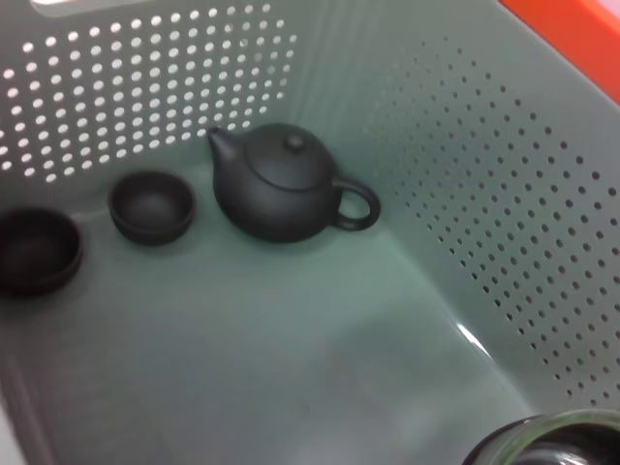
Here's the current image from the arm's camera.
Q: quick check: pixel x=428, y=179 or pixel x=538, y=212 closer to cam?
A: That would be pixel x=538, y=212.
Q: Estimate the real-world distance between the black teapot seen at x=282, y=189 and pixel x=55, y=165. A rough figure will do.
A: Around 5 inches.
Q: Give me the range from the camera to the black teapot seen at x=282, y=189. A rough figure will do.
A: It's roughly 13 inches from the lens.
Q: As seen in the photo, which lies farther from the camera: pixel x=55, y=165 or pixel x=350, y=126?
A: That's pixel x=350, y=126.
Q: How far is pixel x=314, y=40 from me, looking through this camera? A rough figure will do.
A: Around 13 inches.
